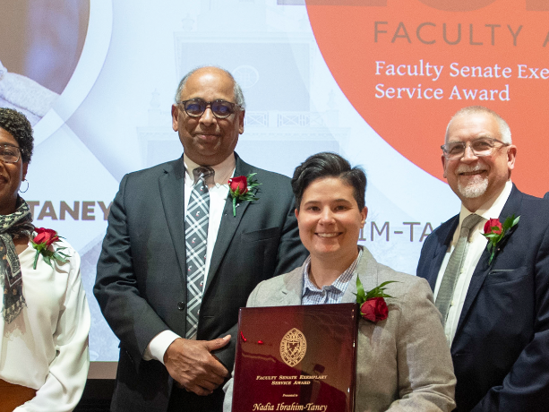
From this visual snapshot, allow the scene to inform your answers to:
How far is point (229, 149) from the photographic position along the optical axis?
2902mm

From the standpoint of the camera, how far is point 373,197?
4.04 meters

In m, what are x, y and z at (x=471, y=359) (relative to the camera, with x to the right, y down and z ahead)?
(0.61, 0.48, 2.28)

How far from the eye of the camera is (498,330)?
2.25m

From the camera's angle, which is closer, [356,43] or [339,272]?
[339,272]

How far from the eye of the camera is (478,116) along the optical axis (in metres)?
2.51

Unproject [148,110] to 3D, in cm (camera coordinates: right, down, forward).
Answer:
(-69, -52, 416)

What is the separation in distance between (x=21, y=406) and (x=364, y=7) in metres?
2.81

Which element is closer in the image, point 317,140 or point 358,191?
point 358,191

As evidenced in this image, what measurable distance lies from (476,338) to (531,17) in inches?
98.8

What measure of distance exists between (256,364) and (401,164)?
7.41 feet

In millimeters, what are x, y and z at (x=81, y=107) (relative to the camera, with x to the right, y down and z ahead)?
(-1050, -543, 4177)

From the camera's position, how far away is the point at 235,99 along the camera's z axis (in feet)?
9.40

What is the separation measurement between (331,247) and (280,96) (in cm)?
214

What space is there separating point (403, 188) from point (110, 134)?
1622 millimetres

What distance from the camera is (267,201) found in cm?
281

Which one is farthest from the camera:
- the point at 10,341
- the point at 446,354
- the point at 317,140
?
the point at 317,140

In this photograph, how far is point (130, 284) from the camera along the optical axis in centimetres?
276

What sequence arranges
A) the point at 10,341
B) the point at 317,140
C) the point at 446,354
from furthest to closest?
the point at 317,140, the point at 10,341, the point at 446,354

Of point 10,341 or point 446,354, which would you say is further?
point 10,341

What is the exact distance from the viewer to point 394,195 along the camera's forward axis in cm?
403

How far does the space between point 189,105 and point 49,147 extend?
1610 millimetres

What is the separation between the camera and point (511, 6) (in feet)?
13.6
